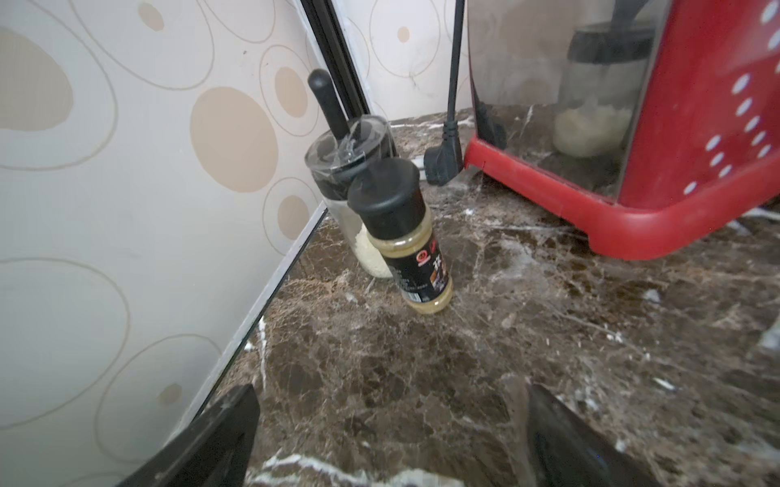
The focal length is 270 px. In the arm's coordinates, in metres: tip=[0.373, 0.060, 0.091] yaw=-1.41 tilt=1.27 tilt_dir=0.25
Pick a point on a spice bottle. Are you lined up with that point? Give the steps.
Spice bottle: pixel (401, 235)
Where the gripper would land if lowered vertically: (432, 450)
Gap right in the image ≈ 0.007 m, after correcting for the viewing angle (in raw pixels, the point is left of the landing spot)
Gap up in the image ≈ 0.079 m
Image right, in the arm's axes = (cos(yaw), sin(yaw)) = (cos(-1.41), sin(-1.41)) = (0.160, -0.987)
Image up, in the arm's axes = (-sin(yaw), cos(yaw)) = (0.987, 0.160)
Move = gap right · image right + gap up · image up = 0.007 · (0.160, -0.987) + 0.079 · (0.987, 0.160) = (0.079, 0.006) m
Goal = tip + move = (0.373, 0.060) + (0.079, 0.006) = (0.452, 0.066) m
Distance to move = √(0.079² + 0.006²) = 0.079 m
Lined up (within 0.02 m)? 0.079 ≥ 0.02, so no
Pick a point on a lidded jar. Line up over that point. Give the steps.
Lidded jar: pixel (349, 169)
Where the gripper would land if lowered vertically: (432, 450)
Gap right in the image ≈ -0.018 m
Gap up in the image ≈ 0.116 m
Image right, in the arm's axes = (cos(yaw), sin(yaw)) = (cos(-1.41), sin(-1.41)) = (0.160, -0.987)
Image up, in the arm's axes = (-sin(yaw), cos(yaw)) = (0.987, 0.160)
Move = gap right · image right + gap up · image up = -0.018 · (0.160, -0.987) + 0.116 · (0.987, 0.160) = (0.112, 0.036) m
Goal = tip + move = (0.373, 0.060) + (0.112, 0.036) = (0.485, 0.096) m
Distance to move = √(0.112² + 0.036²) = 0.118 m
Lined up to begin with (within 0.02 m)? 0.118 ≥ 0.02, so no
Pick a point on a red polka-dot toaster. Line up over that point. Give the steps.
Red polka-dot toaster: pixel (675, 169)
Where the gripper would land if lowered vertically: (432, 450)
Gap right in the image ≈ 0.145 m
Gap up in the image ≈ 0.087 m
Image right, in the arm's axes = (cos(yaw), sin(yaw)) = (cos(-1.41), sin(-1.41)) = (0.160, -0.987)
Image up, in the arm's axes = (-sin(yaw), cos(yaw)) = (0.987, 0.160)
Move = gap right · image right + gap up · image up = 0.145 · (0.160, -0.987) + 0.087 · (0.987, 0.160) = (0.109, -0.129) m
Goal = tip + move = (0.373, 0.060) + (0.109, -0.129) = (0.482, -0.069) m
Distance to move = √(0.109² + (-0.129)²) = 0.169 m
Lined up to begin with (within 0.02 m)? 0.169 ≥ 0.02, so no
